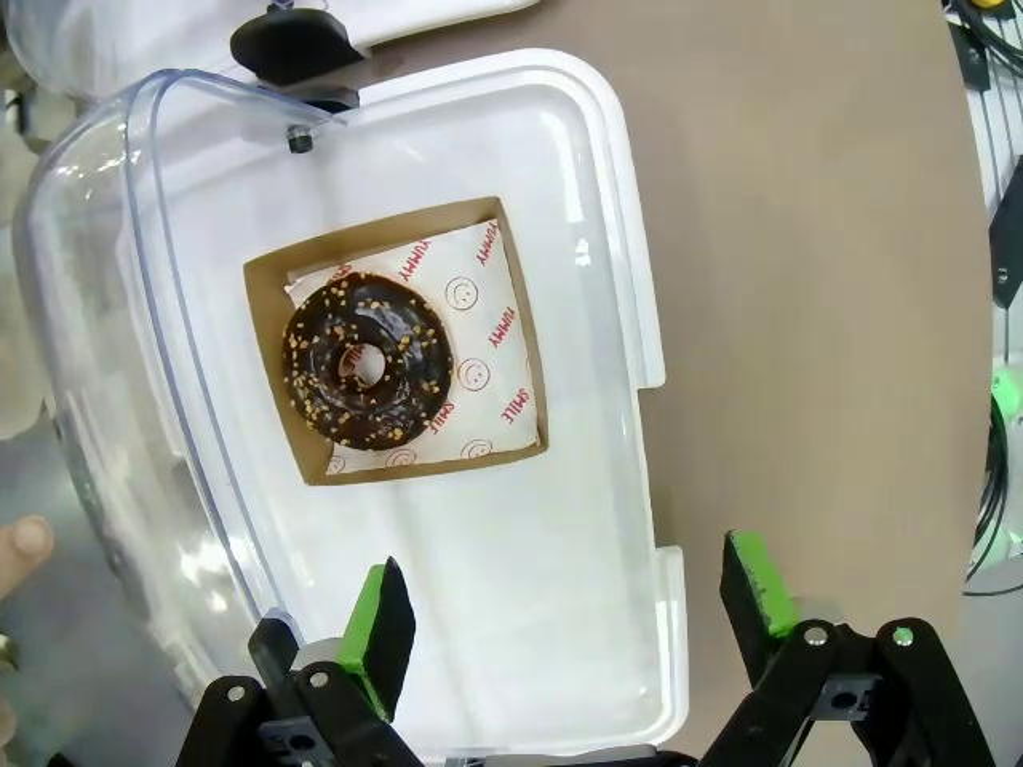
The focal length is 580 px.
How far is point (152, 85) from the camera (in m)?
0.13
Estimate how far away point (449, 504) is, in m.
0.34
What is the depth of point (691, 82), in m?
0.27
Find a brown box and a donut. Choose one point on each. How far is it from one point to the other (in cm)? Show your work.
Brown box: at (275, 270), depth ~ 29.0 cm
Donut: at (360, 310), depth ~ 28.8 cm
Gap in the image plane ~ 5.5 cm
Depth gap = 29.0 - 28.8 = 0.2 cm
Straight-line distance = sqrt(gap in the image plane**2 + depth gap**2) = sqrt(5.5**2 + 0.2**2) = 5.5 cm
